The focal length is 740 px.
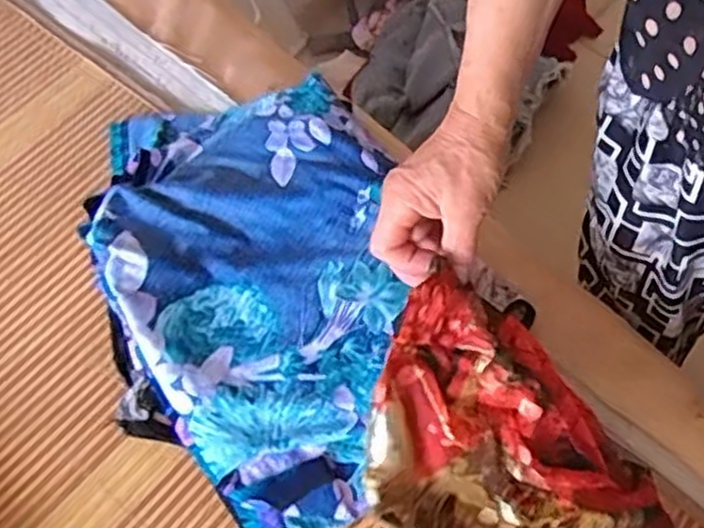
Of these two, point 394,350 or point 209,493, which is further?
point 209,493

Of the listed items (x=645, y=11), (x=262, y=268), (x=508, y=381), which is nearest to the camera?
(x=645, y=11)

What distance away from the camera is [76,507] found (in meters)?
0.559

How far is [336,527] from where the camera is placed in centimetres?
50.9

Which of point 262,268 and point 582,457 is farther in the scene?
point 262,268

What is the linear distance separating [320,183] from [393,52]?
0.665m

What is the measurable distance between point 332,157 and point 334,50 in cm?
81.0

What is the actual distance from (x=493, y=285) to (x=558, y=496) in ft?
0.615

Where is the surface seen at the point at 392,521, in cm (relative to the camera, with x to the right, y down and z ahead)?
(2.6, 14.8, 42.9)

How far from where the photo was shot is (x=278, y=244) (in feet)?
1.913

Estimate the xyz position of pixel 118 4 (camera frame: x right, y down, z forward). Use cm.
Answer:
(-21.3, -25.0, 77.0)

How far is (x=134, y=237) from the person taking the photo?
1.899 feet

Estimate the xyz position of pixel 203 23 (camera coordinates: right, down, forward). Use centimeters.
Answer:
(-13.4, -23.3, 75.4)

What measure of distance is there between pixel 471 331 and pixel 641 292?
0.201m

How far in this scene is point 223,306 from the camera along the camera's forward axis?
0.565 m

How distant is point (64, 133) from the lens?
0.708 metres

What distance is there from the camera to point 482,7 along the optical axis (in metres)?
0.407

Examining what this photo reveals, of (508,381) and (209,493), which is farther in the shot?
(209,493)

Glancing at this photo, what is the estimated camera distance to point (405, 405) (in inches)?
17.37

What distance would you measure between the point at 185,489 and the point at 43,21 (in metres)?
0.469

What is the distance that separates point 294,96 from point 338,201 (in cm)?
12.1

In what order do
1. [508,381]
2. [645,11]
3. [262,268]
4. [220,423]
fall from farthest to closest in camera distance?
[262,268]
[220,423]
[508,381]
[645,11]

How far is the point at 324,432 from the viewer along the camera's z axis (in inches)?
20.26
